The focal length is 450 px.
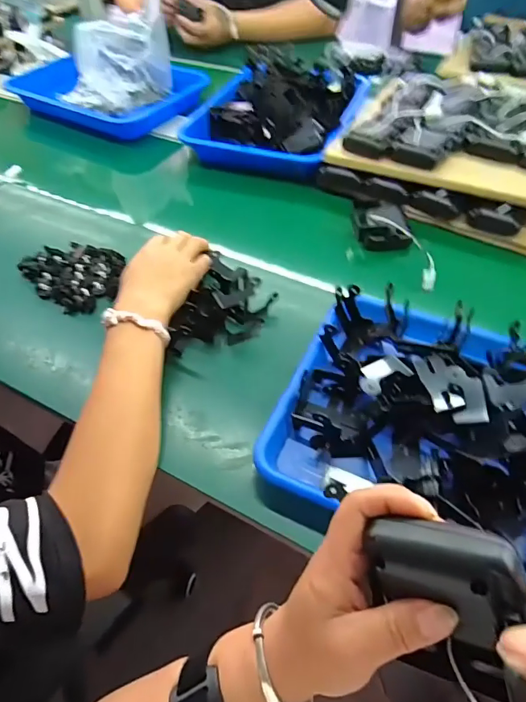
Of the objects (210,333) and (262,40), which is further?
(262,40)

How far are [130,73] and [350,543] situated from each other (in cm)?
94.6

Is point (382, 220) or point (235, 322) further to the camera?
point (382, 220)

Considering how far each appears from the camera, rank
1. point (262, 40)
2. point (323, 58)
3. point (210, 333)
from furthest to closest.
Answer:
point (262, 40) > point (323, 58) > point (210, 333)

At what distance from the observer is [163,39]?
82.7cm

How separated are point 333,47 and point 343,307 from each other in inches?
32.78

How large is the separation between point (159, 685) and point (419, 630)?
0.568ft

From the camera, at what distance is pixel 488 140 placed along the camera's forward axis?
0.653 meters

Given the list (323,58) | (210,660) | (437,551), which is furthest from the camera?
(323,58)

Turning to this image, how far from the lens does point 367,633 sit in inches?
8.65

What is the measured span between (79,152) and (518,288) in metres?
1.238

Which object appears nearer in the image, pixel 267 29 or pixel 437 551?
pixel 437 551

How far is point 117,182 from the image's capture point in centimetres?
95.1

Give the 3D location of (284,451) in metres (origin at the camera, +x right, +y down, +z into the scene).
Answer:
(0.020, 0.092, 0.414)

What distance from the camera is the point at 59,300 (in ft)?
1.818

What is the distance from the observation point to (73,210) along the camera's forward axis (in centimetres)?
75.5

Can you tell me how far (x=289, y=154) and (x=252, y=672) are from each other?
0.681 m

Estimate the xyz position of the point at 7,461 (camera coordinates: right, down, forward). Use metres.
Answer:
(-0.355, 0.153, 0.625)

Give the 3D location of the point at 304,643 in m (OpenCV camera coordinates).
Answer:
(0.022, 0.151, 0.233)

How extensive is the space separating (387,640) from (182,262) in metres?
0.414

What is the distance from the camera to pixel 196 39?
1.087m

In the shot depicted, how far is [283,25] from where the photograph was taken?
1.071 meters

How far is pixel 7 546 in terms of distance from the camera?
31.4 cm
